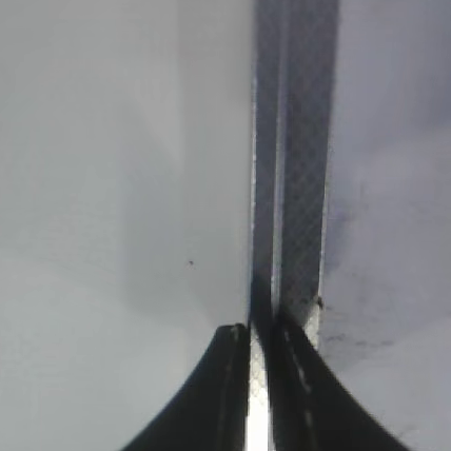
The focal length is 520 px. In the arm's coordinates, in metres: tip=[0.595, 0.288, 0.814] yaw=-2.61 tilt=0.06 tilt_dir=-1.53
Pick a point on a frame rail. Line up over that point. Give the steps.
Frame rail: at (298, 150)
Spot straight below the gripper: (259, 333)
Error right in the picture ≈ 0.009 m
Error up in the picture ≈ 0.051 m
Picture right, in the arm's axes = (cos(yaw), sin(yaw)) = (cos(-2.61), sin(-2.61)) = (-0.862, -0.507)
Picture up, in the arm's axes = (-sin(yaw), cos(yaw)) = (0.507, -0.862)
Move = error right × picture right + error up × picture up = 0.009 × (-0.862, -0.507) + 0.051 × (0.507, -0.862) = (0.018, -0.049) m
Goal = tip + move = (0.595, 0.288) + (0.018, -0.049) = (0.613, 0.239) m
Length of the move = √(0.018² + (-0.049)²) = 0.052 m
Lined up before moving (within 0.02 m)? 0.052 ≥ 0.02, so no
